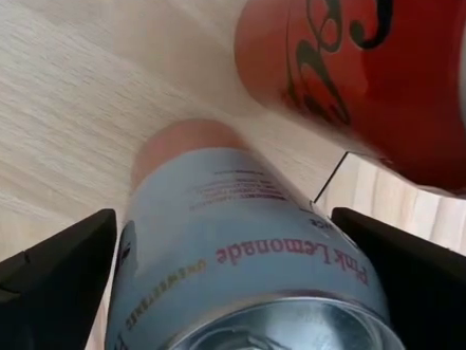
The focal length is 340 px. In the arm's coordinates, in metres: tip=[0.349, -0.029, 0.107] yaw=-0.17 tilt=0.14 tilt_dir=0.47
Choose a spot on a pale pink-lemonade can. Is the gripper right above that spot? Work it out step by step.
Pale pink-lemonade can: at (250, 255)
Going straight down, the gripper lands at: (227, 219)
Error right in the image ~ -0.004 m
Error up in the image ~ 0.011 m (measured parallel to the ground, though from here the point appears below the landing spot)
Image right, in the arm's axes = (cos(yaw), sin(yaw)) = (cos(-0.17), sin(-0.17)) = (0.986, -0.169)
Image up, in the arm's axes = (-sin(yaw), cos(yaw)) = (0.169, 0.986)
Move = error right * image right + error up * image up = -0.004 * (0.986, -0.169) + 0.011 * (0.169, 0.986) = (-0.002, 0.012) m
Goal = tip + move = (0.349, -0.029) + (-0.002, 0.012) = (0.347, -0.017) m
Length of the move = sqrt((-0.002)**2 + 0.012**2) = 0.012 m
Lined up (within 0.02 m)? 0.012 < 0.02, so yes
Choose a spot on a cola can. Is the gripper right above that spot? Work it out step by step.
Cola can: at (367, 65)
Going straight down, the gripper lands at: (227, 219)
Error right in the image ~ 0.018 m
Error up in the image ~ 0.048 m
Image right, in the arm's axes = (cos(yaw), sin(yaw)) = (cos(-0.17), sin(-0.17)) = (0.986, -0.169)
Image up, in the arm's axes = (-sin(yaw), cos(yaw)) = (0.169, 0.986)
Move = error right * image right + error up * image up = 0.018 * (0.986, -0.169) + 0.048 * (0.169, 0.986) = (0.026, 0.044) m
Goal = tip + move = (0.349, -0.029) + (0.026, 0.044) = (0.375, 0.015) m
Length of the move = sqrt(0.026**2 + 0.044**2) = 0.051 m
Lined up (within 0.02 m)? 0.051 >= 0.02, so no
